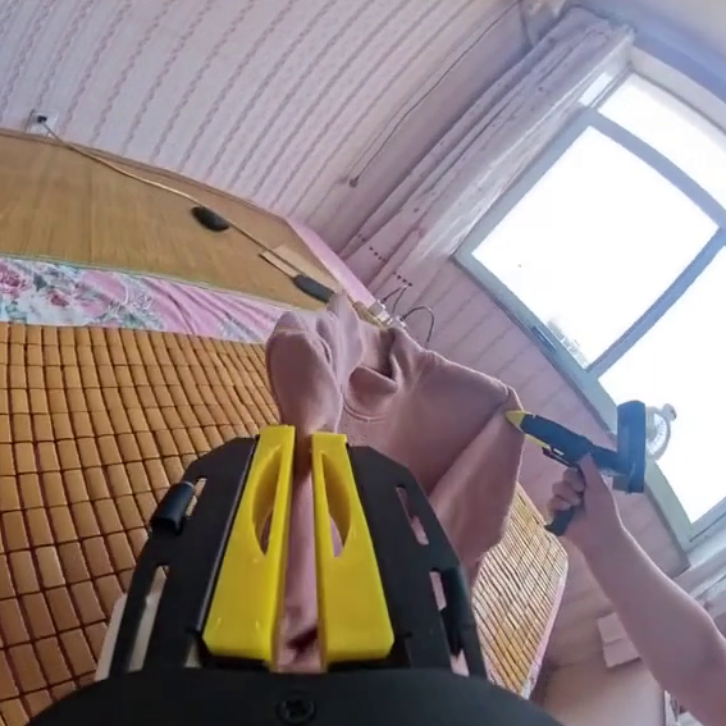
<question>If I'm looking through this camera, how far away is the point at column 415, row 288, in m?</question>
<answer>about 2.159 m</answer>
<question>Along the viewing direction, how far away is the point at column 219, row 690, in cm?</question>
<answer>about 3.7 cm</answer>
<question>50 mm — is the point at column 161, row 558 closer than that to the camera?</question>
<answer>no</answer>
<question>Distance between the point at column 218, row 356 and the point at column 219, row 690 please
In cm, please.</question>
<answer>about 63.0 cm</answer>
